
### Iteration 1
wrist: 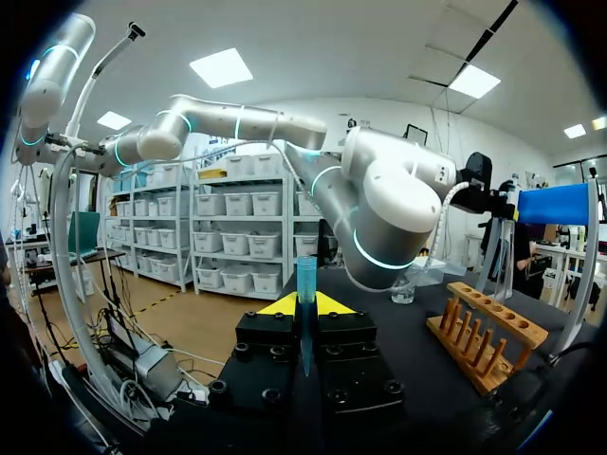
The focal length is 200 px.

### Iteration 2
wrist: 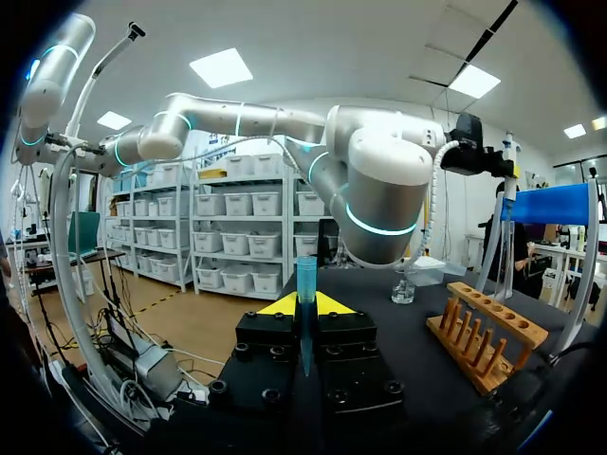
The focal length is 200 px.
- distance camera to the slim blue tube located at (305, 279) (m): 0.10
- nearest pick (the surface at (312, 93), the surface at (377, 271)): surface at (377, 271)
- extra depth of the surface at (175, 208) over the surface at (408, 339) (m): 1.89
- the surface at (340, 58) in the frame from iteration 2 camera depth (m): 1.58
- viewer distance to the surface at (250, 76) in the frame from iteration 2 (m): 1.84
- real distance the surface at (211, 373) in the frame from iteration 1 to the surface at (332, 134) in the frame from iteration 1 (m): 2.72
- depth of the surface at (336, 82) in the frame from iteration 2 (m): 2.04
